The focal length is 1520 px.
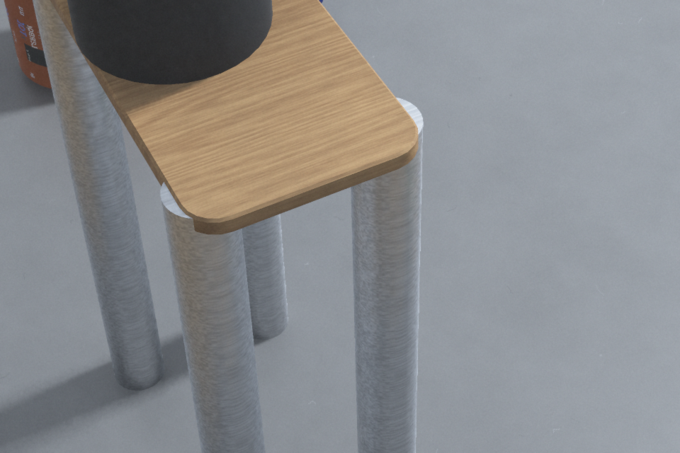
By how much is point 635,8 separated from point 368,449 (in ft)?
1.444

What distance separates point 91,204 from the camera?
27.14 inches

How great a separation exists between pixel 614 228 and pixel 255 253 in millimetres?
222

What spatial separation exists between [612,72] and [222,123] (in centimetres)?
46.7

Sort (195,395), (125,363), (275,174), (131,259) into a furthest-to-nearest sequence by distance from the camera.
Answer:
1. (125,363)
2. (131,259)
3. (195,395)
4. (275,174)

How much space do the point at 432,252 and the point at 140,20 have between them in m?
0.353

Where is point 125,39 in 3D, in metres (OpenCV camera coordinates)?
(-0.076, -0.066, 0.541)

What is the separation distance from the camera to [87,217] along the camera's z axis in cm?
69.8

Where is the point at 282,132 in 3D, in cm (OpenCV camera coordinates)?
(-2.0, -3.3, 53.6)

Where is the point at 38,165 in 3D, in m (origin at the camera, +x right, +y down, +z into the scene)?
(-0.180, -0.037, 0.907)

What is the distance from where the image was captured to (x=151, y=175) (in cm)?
89.9

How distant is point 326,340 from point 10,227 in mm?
202

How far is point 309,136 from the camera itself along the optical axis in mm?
534

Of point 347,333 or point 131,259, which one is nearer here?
point 131,259

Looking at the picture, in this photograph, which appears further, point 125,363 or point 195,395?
point 125,363

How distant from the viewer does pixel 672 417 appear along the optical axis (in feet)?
2.535

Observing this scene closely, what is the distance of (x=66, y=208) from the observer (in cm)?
88.3

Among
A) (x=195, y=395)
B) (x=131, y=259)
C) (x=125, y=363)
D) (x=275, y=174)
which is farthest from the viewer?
(x=125, y=363)

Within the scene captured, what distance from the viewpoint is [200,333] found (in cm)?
55.7

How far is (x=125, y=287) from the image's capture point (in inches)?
28.84

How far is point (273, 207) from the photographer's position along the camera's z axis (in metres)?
0.515

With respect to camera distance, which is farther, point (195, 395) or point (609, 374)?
point (609, 374)

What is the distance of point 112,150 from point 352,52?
0.497 feet
